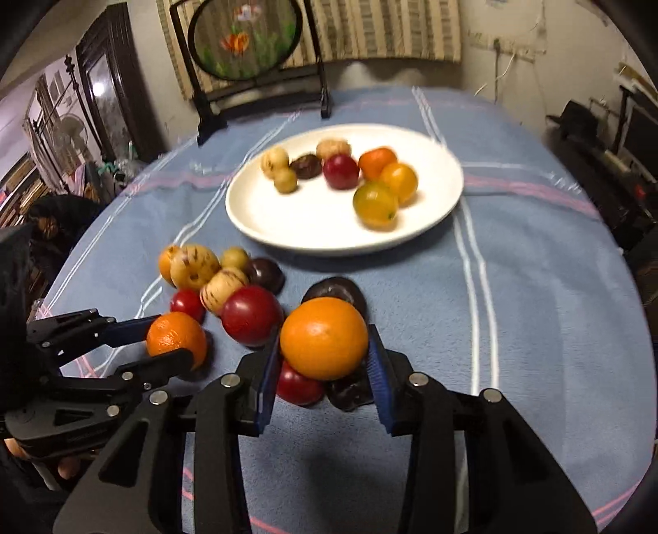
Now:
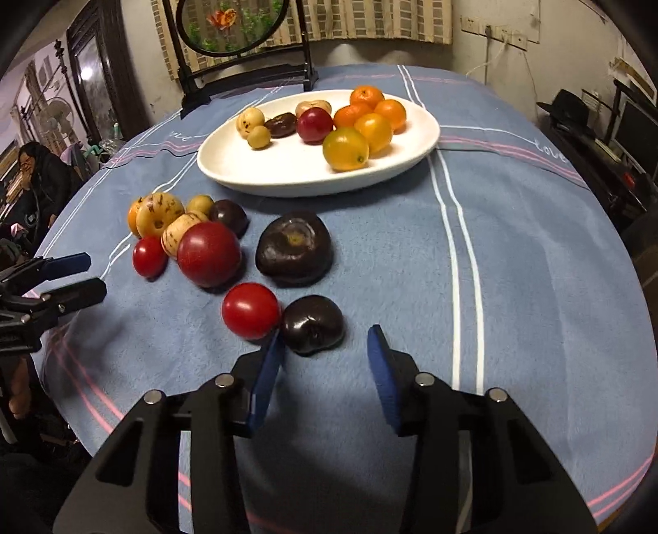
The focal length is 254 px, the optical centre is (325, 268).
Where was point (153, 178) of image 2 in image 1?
[176, 216]
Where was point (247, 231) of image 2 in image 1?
[284, 288]
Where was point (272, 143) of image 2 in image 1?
[299, 186]
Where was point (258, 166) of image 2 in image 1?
[287, 214]
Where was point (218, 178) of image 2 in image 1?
[251, 234]
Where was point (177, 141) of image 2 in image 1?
[198, 173]
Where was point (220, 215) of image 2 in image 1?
[258, 273]
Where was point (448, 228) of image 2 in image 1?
[471, 286]
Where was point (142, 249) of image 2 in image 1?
[180, 303]
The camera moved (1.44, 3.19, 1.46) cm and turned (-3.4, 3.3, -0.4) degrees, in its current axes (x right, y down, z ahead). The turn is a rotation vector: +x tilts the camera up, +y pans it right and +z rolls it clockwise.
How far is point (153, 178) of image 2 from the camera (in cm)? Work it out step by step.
Same point in image 1: (176, 216)
Lens distortion: too large to triangulate
Depth by eye ~ 26.6 cm
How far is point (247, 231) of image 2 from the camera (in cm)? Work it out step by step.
Same point in image 1: (284, 288)
Lens distortion: small
Corrected for the turn = (284, 288) rotated by (3.4, -3.3, 0.4) degrees = (269, 273)
Parallax in y = 273 - 231 = 42 px
Pixels from centre = 273 - 268 = 5 px
Depth = (focal length * move down - pixels from centre * move ahead) / parallax = (254 * 3.19 - 5 * 1.46) / 42 = (810.26 - 7.3) / 42 = 802.96 / 42 = 19.1 cm
